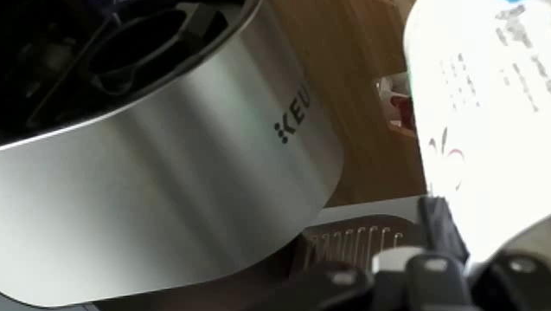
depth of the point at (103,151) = 0.24 metres
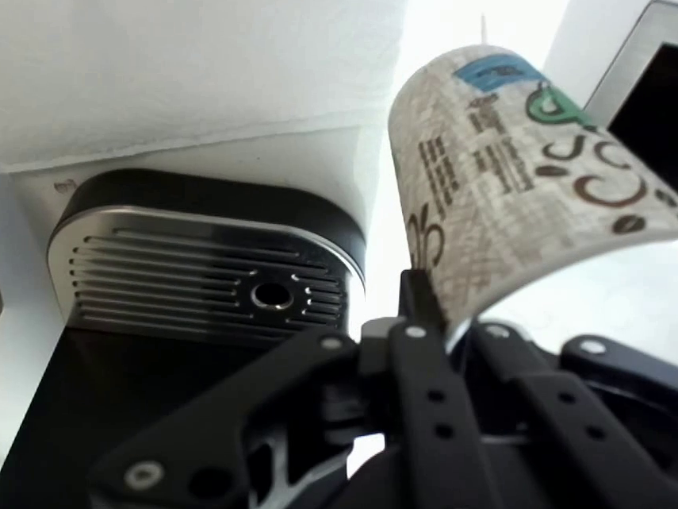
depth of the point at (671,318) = 0.17 metres
